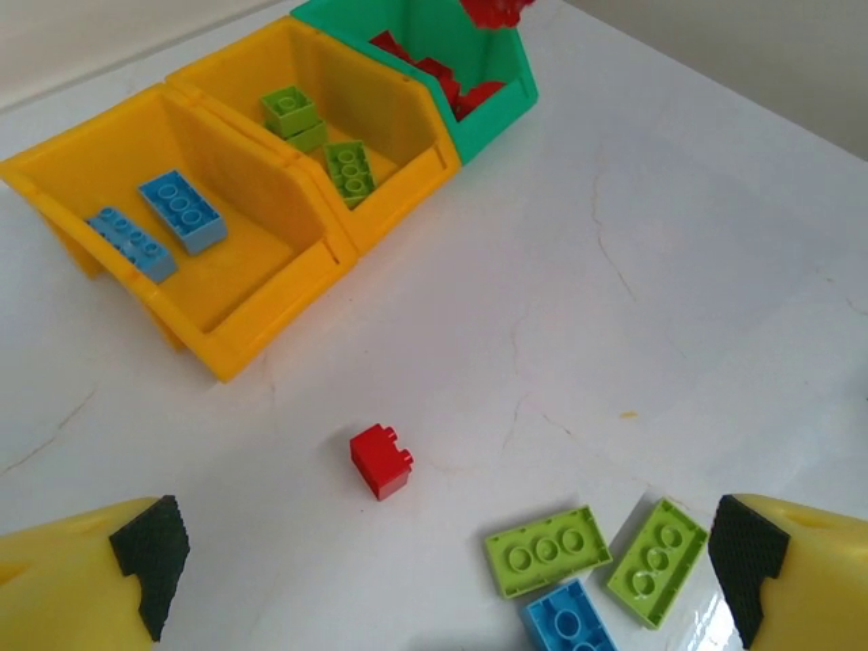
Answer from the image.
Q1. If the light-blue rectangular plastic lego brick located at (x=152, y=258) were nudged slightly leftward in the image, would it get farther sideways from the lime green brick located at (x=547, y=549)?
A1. yes

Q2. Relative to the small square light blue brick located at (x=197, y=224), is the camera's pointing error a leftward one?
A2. no

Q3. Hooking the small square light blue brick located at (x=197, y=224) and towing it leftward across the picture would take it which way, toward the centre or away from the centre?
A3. away from the centre

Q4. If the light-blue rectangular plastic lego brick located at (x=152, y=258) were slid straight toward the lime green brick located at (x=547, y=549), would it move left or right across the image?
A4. right

